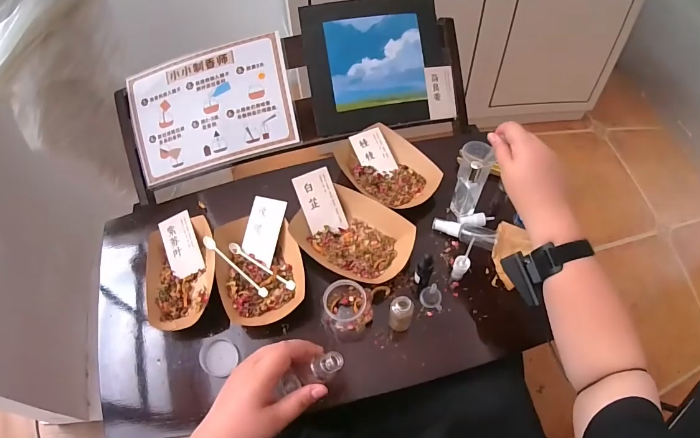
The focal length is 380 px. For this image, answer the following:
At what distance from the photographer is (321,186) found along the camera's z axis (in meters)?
0.581

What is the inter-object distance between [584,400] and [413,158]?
0.448 metres

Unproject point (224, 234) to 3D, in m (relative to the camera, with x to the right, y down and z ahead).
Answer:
(-0.194, 0.020, 0.568)

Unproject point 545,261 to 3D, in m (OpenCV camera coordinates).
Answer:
(0.214, 0.043, 0.379)

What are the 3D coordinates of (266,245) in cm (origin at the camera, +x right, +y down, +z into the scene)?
(-12.3, 3.8, 55.5)

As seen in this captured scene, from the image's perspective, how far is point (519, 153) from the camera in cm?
40.5

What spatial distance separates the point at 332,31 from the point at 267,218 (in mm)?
354

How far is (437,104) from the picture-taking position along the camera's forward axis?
0.692 m

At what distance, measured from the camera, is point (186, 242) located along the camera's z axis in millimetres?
566

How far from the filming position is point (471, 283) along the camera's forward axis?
0.524 metres

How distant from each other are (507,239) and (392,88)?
0.341m

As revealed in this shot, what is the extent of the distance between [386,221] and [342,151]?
0.154 meters

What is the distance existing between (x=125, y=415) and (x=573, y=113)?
196.7cm

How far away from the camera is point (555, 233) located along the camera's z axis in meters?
0.378

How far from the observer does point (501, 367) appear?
1.571 feet

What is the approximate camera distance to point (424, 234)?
1.910ft

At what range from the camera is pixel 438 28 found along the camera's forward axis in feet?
2.142
